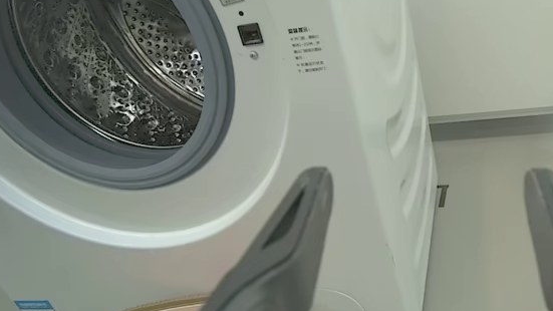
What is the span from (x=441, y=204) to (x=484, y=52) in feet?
1.219

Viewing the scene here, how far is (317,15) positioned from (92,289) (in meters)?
0.535

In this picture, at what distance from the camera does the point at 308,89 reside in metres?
0.526

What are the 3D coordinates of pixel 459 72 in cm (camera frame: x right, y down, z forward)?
(42.5, -20.2, 111.2)

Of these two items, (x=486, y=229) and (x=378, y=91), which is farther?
(x=486, y=229)

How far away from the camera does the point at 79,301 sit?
81.0 cm

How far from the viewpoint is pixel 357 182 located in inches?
22.17

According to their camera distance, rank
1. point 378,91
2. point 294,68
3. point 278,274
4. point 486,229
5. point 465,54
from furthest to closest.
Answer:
point 465,54 > point 486,229 > point 378,91 > point 294,68 > point 278,274

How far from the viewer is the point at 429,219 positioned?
2.874 feet

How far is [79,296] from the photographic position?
2.640 ft

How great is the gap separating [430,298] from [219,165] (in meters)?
0.410

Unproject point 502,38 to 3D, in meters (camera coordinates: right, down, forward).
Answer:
(0.502, -0.272, 1.040)

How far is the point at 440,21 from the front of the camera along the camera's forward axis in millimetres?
1076

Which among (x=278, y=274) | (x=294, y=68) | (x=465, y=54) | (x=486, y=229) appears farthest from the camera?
(x=465, y=54)

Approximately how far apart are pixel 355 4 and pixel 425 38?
0.609 metres

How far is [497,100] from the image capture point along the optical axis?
43.56 inches

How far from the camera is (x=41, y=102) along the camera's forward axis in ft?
2.337

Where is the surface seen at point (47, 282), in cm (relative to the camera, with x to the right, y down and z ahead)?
(-32.3, 18.5, 80.7)

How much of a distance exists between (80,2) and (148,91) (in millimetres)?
131

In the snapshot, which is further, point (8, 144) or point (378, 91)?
point (8, 144)

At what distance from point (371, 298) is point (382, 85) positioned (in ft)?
0.935

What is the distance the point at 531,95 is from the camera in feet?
3.516

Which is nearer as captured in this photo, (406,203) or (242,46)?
(242,46)
